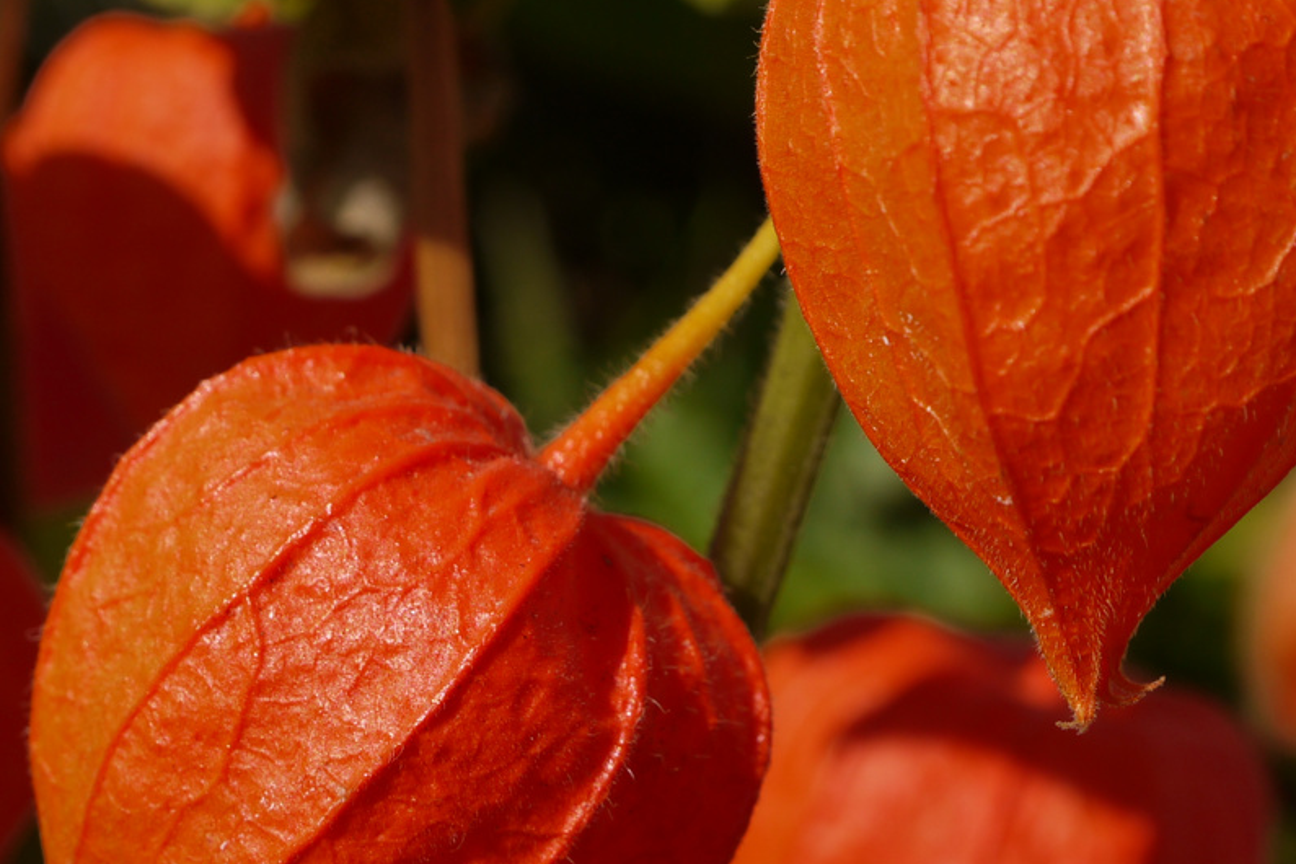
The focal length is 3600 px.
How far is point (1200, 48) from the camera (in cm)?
20.4
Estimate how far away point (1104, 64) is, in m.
0.204
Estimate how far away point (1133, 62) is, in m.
0.204
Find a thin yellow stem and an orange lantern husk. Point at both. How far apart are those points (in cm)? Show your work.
Thin yellow stem: at (656, 370), depth ≈ 23.1 cm
Orange lantern husk: at (1088, 204), depth ≈ 20.4 cm
Difference across the image ≈ 2.7 cm
Depth difference = 23.1 - 20.4 = 2.7 cm
Distance = sqrt(difference across the image^2 + depth difference^2) = sqrt(2.7^2 + 2.7^2) = 3.8 cm
